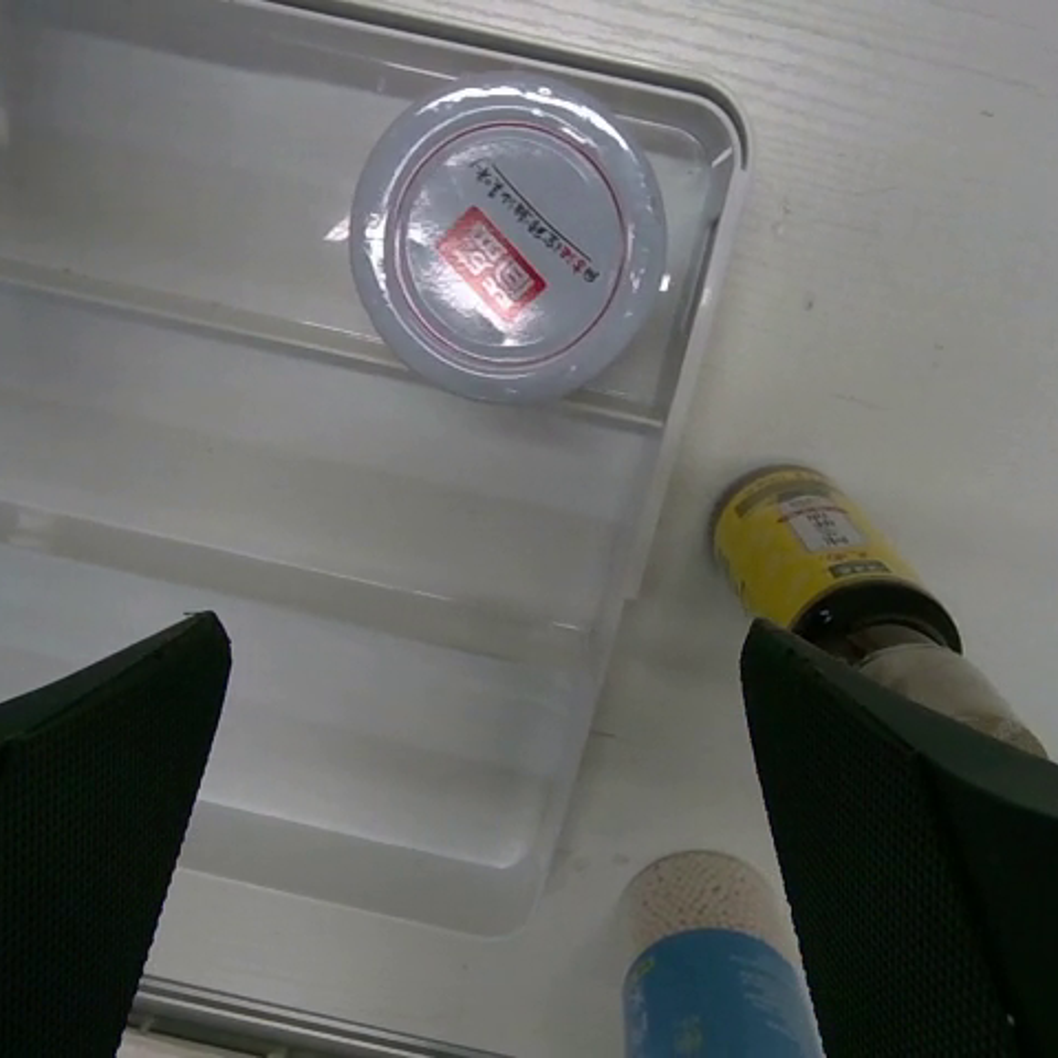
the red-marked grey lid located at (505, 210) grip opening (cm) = 6.0
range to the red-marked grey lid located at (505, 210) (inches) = 6.4
